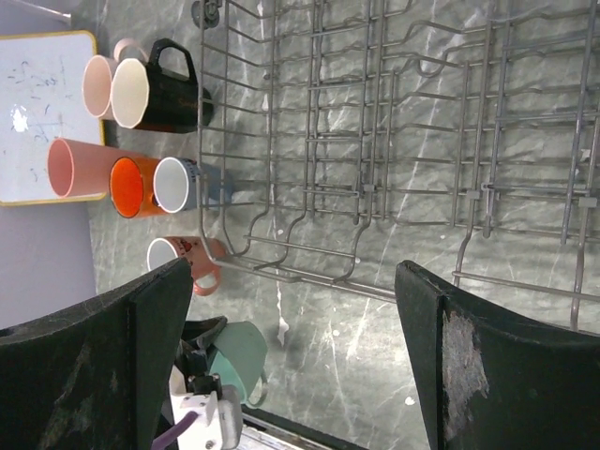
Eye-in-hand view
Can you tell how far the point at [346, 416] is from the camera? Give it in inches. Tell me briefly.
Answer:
The camera is 17.3 inches from the point at [346, 416].
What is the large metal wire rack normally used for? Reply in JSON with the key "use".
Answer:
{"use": "holding dishes"}
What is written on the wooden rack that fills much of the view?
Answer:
The rack is made of metal wire, not wood, and no writing can be seen on it.
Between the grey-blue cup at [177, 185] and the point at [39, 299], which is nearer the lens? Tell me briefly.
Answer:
The grey-blue cup at [177, 185].
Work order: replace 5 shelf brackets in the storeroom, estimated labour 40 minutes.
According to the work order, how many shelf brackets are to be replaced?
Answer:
The work order calls for 5 shelf brackets to be replaced.
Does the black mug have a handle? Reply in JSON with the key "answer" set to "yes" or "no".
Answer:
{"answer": "yes"}
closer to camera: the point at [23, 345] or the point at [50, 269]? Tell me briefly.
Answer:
The point at [23, 345], by the look of it.
